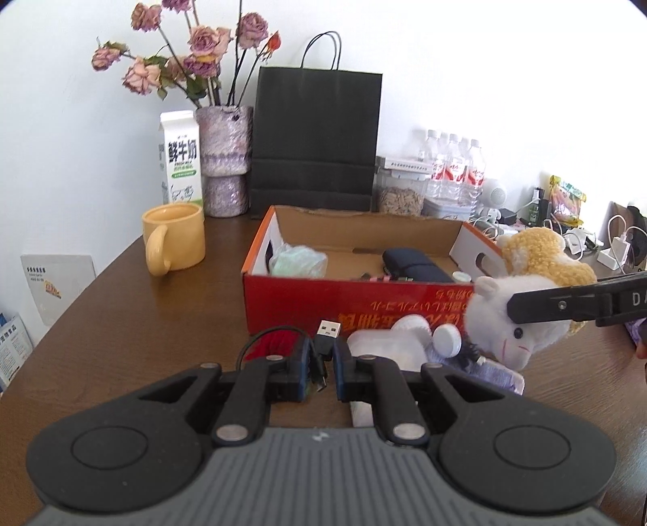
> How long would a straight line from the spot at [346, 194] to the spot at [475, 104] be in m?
Roughly 0.45 metres
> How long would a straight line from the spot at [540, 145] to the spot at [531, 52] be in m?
Roughly 0.30 metres
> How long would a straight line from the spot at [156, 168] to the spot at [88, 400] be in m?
Roughly 0.64 metres
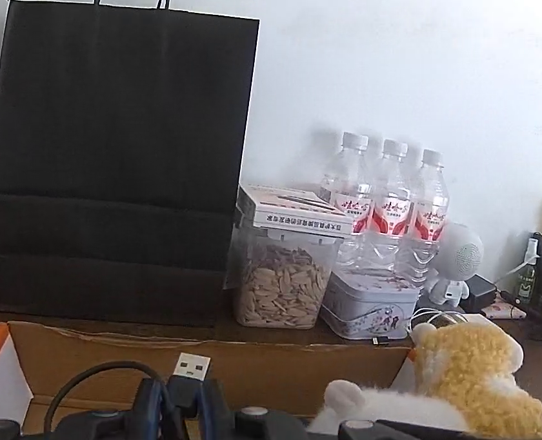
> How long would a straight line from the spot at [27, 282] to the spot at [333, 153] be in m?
Roughly 0.41 metres
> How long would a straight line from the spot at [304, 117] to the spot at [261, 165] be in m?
Roughly 0.08 metres
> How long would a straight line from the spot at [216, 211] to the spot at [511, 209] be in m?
Roughly 0.54 metres
